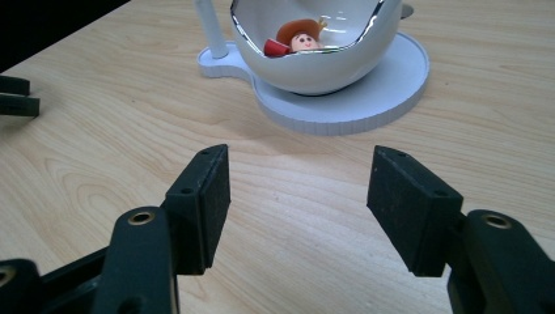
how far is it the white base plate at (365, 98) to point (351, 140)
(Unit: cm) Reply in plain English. Around 4.0 centimetres.
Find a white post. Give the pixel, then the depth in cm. (210, 25), 31.1 centimetres
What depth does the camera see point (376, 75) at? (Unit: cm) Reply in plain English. That's 26.1 centimetres.
